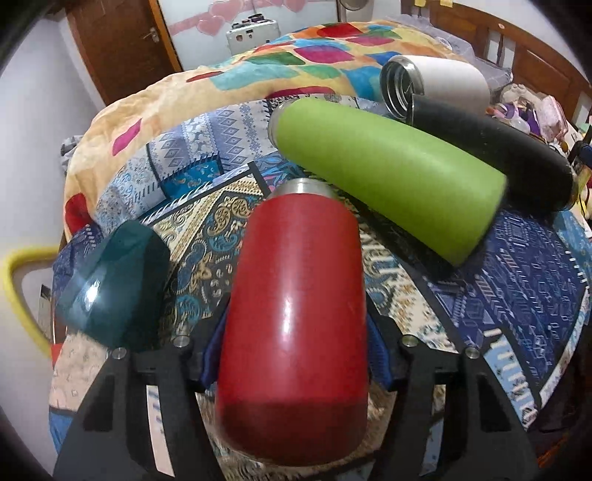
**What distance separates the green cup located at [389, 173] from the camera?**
4.5 inches

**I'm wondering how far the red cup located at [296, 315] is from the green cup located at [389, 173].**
3.5 inches

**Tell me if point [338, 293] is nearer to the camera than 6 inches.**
yes

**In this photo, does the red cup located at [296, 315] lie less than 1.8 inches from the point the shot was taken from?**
no

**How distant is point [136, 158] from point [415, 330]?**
17.5 inches

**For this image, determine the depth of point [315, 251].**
3.4 inches

